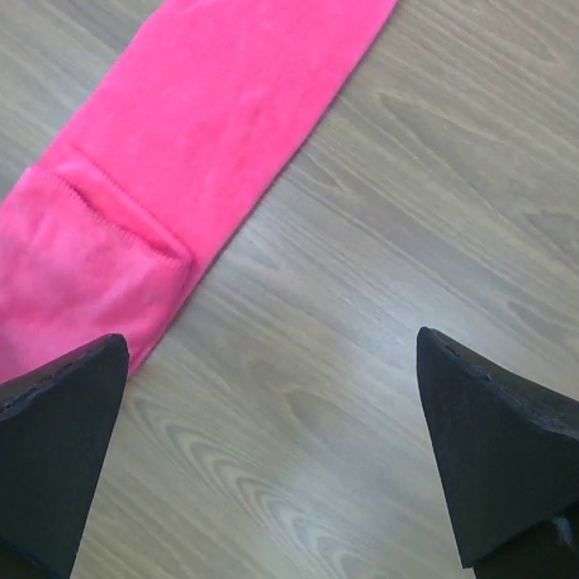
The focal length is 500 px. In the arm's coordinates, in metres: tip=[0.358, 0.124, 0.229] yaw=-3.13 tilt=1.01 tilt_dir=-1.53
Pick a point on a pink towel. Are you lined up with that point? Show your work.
Pink towel: at (109, 229)
Spot straight below the gripper: (293, 345)
Offset right in the picture: about -0.130 m
Offset up in the picture: about 0.083 m
Picture right, in the arm's axes = (cos(yaw), sin(yaw)) = (cos(-3.13), sin(-3.13)) = (-1.000, -0.012)
Picture up, in the arm's axes = (-sin(yaw), cos(yaw)) = (0.012, -1.000)
Move = offset right * picture right + offset up * picture up = -0.130 * (-1.000, -0.012) + 0.083 * (0.012, -1.000) = (0.131, -0.081) m
Goal = tip + move = (0.358, 0.124) + (0.131, -0.081) = (0.489, 0.043) m
Distance to move = sqrt(0.131^2 + (-0.081)^2) = 0.154 m
Lined up (within 0.02 m)? 0.154 >= 0.02, so no
